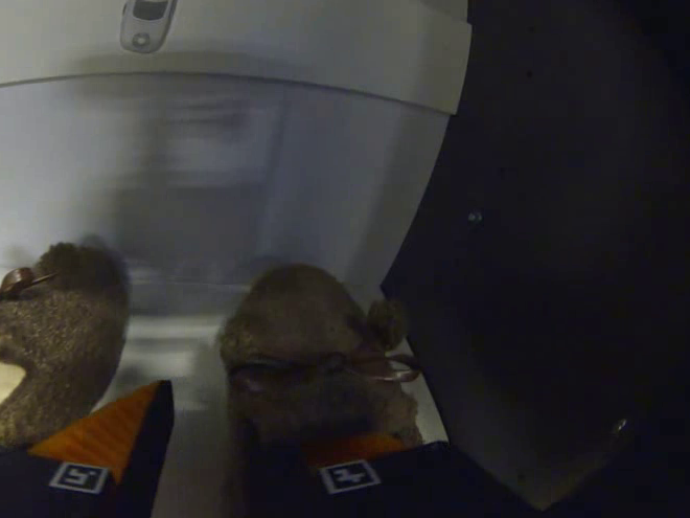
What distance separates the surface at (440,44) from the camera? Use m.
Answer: Roughly 0.155 m.
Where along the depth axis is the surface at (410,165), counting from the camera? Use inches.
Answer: Roughly 8.2 in.
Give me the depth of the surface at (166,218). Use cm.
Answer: Roughly 18.3 cm.
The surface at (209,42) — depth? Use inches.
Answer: Roughly 4.8 in.
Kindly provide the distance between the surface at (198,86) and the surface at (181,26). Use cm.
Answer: Roughly 3.7 cm.
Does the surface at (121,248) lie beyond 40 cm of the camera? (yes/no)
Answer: No.
